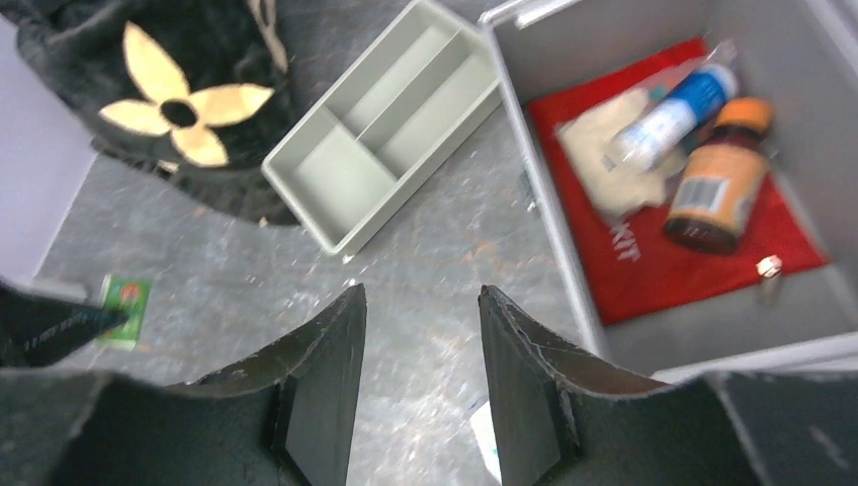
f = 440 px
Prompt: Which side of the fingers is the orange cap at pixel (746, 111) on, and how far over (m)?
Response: Right by 0.208 m

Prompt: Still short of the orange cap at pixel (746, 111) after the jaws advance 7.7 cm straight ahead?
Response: Yes

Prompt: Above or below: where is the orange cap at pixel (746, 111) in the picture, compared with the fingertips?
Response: Above

